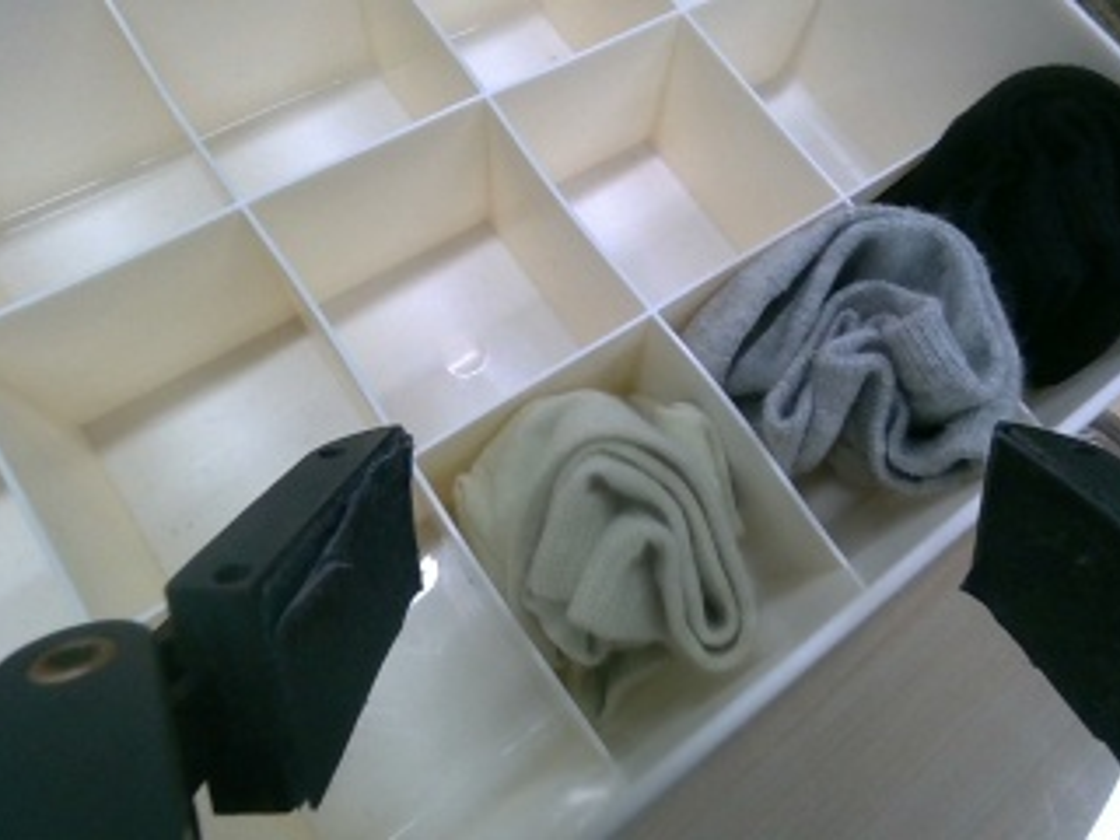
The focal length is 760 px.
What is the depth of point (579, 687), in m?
0.137
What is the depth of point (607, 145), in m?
0.215
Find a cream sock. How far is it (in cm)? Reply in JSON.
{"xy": [624, 533], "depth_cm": 11.7}
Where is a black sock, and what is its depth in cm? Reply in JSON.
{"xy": [1069, 194], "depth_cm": 16.0}
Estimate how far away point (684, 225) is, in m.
0.220
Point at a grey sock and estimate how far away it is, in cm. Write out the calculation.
Position in the image: (873, 358)
Endpoints: (789, 240), (964, 468)
Span in pixels = √((964 - 789)² + (468 - 240)²) = 287 px
Physical span ≈ 5.4 cm
Distance = focal length · physical span / span in pixels = 760 · 5.4 / 287 = 14.3 cm
